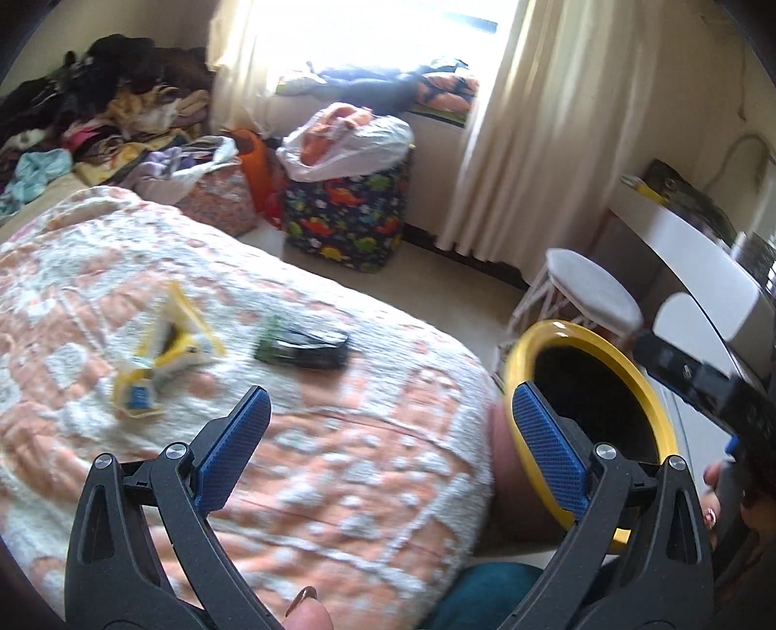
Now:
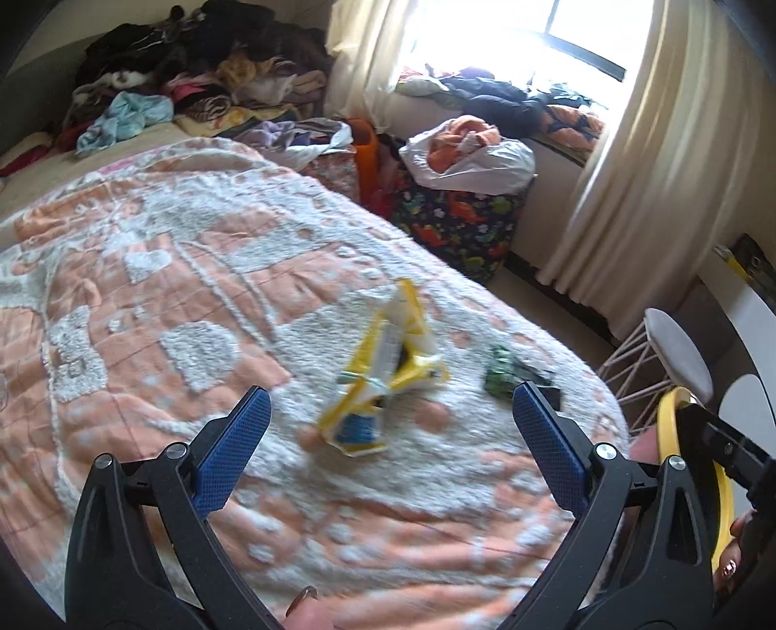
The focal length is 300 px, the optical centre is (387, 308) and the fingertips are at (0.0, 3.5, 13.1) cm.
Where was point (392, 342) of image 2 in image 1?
[162, 330]
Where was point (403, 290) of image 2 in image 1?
[170, 288]
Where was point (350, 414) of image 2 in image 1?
[128, 386]
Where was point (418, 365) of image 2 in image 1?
[181, 344]
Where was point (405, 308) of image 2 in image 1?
[172, 301]
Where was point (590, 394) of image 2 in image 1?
[405, 348]
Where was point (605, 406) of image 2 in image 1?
[431, 357]
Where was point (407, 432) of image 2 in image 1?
[181, 399]
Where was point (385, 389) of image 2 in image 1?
[150, 364]
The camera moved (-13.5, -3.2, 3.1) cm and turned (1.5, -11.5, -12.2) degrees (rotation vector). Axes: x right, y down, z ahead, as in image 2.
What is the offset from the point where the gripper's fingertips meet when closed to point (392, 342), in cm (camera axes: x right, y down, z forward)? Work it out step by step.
Match in image 1: (162, 330)
Lens distortion: too large to triangulate
Depth by eye ≈ 17.9 cm
Right of the camera = (x − centre x) × depth ÷ focal length = (392 − 387) × 17.9 ÷ 300 = 0.3 cm
Down from the camera = (y − centre y) × depth ÷ focal length = (342 − 308) × 17.9 ÷ 300 = 2.0 cm
From the fingertips = (right, down, depth) − fingertips = (0.3, 2.0, 17.9) − (0.0, 3.5, 13.1) = (0.3, -1.5, 4.8) cm
Between the fingers? no
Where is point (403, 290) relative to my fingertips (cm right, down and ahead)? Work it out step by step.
Match in image 1: (170, 288)
Lens distortion: too large to triangulate
Depth by eye ≈ 19.3 cm
Right of the camera = (x − centre x) × depth ÷ focal length = (403 − 387) × 19.3 ÷ 300 = 1.0 cm
Down from the camera = (y − centre y) × depth ÷ focal length = (290 − 308) × 19.3 ÷ 300 = -1.2 cm
From the fingertips = (right, down, depth) − fingertips = (1.0, -1.2, 19.3) − (0.0, 3.5, 13.1) = (1.0, -4.7, 6.2) cm
Between the fingers? no
